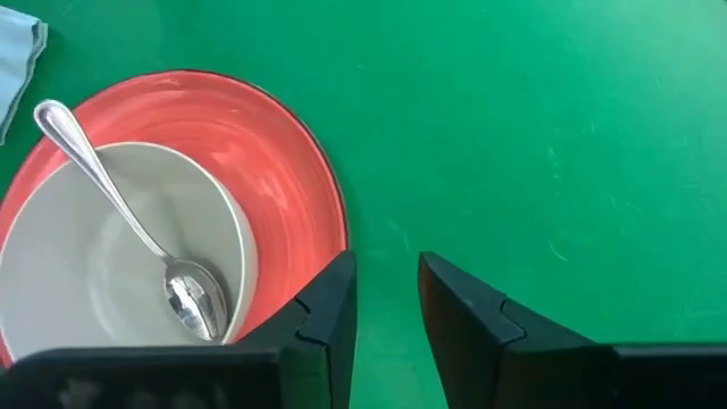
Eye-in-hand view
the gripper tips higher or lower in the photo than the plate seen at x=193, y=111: lower
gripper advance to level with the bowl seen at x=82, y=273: 0.138 m
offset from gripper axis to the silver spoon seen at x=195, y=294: left by 0.131 m, down by 0.099 m
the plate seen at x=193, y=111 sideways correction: left by 0.143 m
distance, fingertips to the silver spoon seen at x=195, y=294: 0.209 m
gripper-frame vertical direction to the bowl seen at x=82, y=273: down
